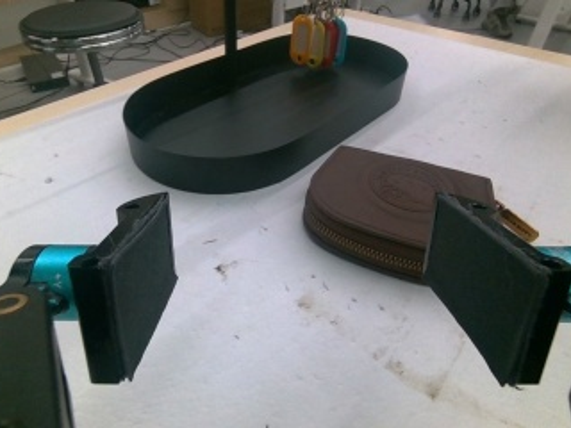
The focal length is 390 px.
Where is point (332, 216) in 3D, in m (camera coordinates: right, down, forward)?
(0.026, 0.001, 0.214)

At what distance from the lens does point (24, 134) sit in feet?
1.05

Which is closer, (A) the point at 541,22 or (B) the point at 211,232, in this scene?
(B) the point at 211,232

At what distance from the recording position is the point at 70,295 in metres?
0.07

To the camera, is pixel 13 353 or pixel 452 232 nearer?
pixel 13 353

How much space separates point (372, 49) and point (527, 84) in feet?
0.56

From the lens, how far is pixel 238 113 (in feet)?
1.17

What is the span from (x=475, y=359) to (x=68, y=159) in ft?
0.99

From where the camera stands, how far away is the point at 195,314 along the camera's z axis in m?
0.19

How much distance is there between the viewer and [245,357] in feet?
0.58

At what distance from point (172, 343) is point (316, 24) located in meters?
0.33

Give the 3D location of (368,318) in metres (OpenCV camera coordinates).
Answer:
(0.042, 0.053, 0.198)

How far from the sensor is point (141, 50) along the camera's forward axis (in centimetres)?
219.0

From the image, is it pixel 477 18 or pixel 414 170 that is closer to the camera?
pixel 414 170

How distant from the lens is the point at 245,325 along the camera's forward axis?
191 millimetres

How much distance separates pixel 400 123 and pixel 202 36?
7.862 feet

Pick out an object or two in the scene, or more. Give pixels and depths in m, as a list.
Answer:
- pouch [388,205]: 0.219 m

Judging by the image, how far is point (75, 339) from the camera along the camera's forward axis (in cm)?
18.0
